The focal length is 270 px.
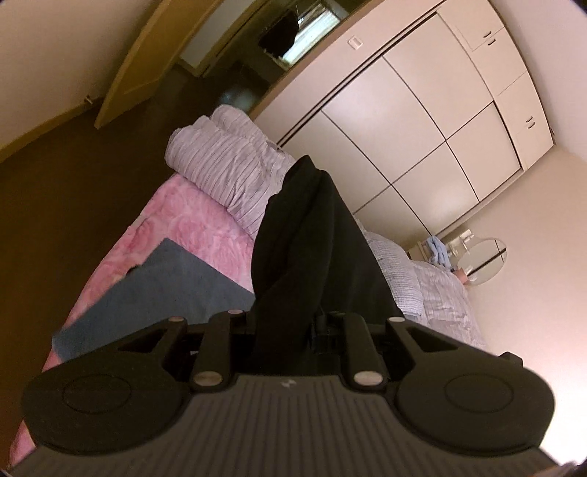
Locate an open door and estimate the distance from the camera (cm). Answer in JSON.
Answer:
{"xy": [146, 62], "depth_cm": 116.7}

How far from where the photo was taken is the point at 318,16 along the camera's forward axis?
9.243 feet

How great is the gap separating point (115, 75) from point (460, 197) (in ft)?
9.20

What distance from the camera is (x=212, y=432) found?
0.141 feet

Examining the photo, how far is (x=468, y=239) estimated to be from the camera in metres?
2.11

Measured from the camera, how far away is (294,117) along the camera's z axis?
1892 millimetres

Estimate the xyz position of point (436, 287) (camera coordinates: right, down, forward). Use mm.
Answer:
(897, 311, 1498)

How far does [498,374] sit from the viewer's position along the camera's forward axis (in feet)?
0.17

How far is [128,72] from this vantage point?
1.05 metres

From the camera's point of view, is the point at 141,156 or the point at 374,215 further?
the point at 374,215

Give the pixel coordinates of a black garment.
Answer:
(315, 250)

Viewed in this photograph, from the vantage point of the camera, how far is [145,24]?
3.293 ft

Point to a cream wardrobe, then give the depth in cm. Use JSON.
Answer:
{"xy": [421, 121], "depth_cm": 177.1}

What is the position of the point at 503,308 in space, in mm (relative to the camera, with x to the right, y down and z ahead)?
(1610, 541, 1561)

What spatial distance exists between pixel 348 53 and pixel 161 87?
1456mm

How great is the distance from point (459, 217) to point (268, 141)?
215.7 centimetres

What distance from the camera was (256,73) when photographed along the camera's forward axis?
3574 mm

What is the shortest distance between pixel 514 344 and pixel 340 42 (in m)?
2.41

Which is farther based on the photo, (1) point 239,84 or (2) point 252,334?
(1) point 239,84

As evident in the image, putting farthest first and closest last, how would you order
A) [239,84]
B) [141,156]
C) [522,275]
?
[239,84]
[522,275]
[141,156]

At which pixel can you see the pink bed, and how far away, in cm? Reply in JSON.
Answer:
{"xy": [176, 217], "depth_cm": 60.5}
